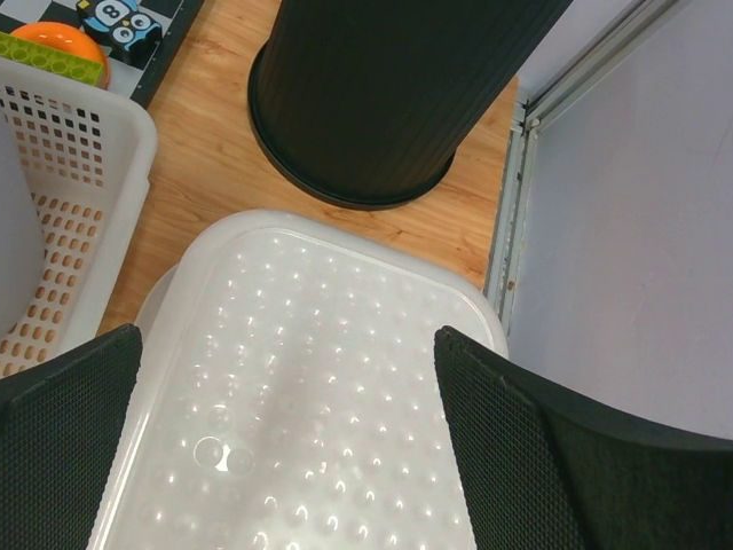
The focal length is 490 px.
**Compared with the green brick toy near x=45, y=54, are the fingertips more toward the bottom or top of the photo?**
bottom

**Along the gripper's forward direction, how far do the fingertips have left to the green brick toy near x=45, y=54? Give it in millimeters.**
331 millimeters

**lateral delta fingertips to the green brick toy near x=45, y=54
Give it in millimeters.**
219 millimeters left

